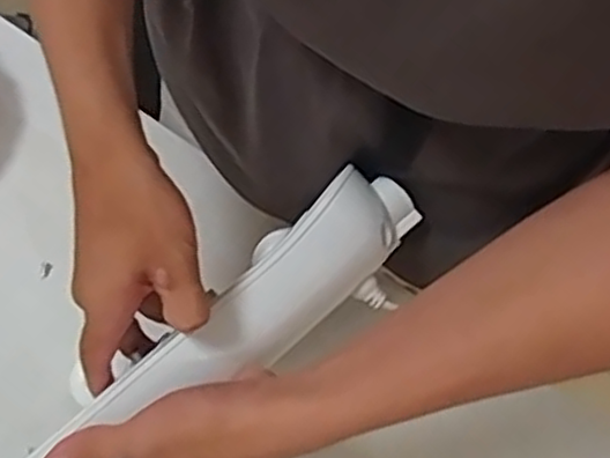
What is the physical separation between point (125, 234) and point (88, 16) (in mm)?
108

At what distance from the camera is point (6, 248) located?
579 millimetres

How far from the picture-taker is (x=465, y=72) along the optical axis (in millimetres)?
351

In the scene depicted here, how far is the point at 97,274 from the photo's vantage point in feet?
1.320

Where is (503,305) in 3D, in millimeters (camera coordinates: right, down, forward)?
(88, 34, 370)

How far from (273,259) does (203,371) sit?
0.243 ft

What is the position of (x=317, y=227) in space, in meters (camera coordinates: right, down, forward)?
(0.006, -0.001, 0.465)

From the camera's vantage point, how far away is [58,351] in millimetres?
558

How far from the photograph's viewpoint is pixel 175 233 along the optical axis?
40.3 centimetres

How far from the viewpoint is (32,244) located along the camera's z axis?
58.3cm

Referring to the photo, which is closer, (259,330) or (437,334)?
(437,334)

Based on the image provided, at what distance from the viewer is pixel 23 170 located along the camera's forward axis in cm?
60.6

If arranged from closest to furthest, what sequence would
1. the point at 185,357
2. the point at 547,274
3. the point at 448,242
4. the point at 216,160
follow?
the point at 547,274 < the point at 185,357 < the point at 448,242 < the point at 216,160

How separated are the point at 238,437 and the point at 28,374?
9.03 inches

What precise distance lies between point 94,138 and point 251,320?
0.136 m

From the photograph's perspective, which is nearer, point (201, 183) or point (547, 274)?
point (547, 274)

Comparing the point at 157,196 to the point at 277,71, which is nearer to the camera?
the point at 157,196

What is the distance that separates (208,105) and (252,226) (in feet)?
0.341

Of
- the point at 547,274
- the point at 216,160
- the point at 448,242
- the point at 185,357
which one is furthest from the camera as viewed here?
the point at 216,160

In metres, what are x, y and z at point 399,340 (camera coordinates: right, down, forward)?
(0.044, 0.053, 0.387)

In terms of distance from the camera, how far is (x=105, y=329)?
0.417m

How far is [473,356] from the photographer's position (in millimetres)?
365

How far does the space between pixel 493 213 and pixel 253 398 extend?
18.7cm
